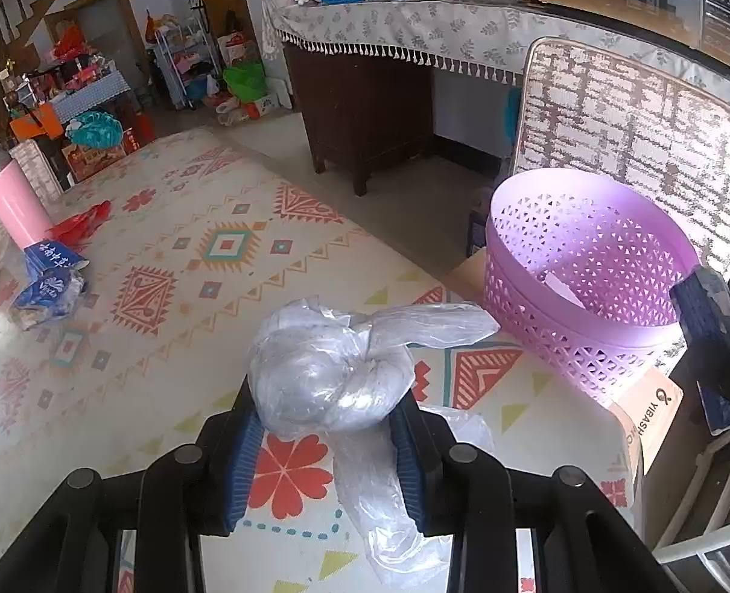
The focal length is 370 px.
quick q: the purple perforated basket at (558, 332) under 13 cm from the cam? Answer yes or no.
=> no
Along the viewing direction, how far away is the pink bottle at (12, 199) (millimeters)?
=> ~308 mm
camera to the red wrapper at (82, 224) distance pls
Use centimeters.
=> ~38.2 cm
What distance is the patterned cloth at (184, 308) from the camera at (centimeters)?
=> ~27.7 cm
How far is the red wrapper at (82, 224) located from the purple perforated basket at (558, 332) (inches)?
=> ~21.4 in
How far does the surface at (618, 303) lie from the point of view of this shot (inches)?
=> ~14.2 in
